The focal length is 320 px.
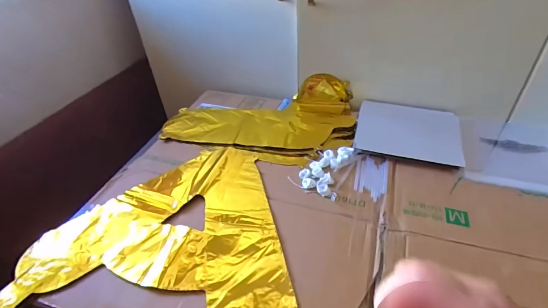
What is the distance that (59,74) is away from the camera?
108.4 centimetres

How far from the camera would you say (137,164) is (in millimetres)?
643

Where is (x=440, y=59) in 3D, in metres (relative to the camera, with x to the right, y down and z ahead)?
(0.356, -0.203, 0.680)

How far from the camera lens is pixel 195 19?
1006 millimetres

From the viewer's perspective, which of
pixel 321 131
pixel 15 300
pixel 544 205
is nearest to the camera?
pixel 15 300

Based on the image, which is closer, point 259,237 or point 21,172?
point 259,237

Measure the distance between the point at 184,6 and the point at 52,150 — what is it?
0.559 metres

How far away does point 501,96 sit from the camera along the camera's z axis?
0.637m

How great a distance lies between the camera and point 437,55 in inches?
26.79

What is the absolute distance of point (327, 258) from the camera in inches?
18.05

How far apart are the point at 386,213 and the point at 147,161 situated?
458mm

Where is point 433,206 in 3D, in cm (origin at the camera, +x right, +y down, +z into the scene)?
(26.2, 8.6, 52.5)

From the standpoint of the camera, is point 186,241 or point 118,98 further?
point 118,98

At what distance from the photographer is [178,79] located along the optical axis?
3.468 feet

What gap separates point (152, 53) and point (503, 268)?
99.2cm

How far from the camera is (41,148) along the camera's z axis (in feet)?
2.926

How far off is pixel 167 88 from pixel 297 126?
0.553 metres

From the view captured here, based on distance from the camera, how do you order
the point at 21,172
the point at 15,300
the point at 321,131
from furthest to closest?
the point at 21,172
the point at 321,131
the point at 15,300

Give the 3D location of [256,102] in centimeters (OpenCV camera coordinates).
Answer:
(-4.2, -12.8, 80.4)

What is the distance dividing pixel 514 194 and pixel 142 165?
26.38 inches

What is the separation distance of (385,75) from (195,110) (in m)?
0.455

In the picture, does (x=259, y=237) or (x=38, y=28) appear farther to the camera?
(x=38, y=28)

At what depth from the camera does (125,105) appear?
112.8cm
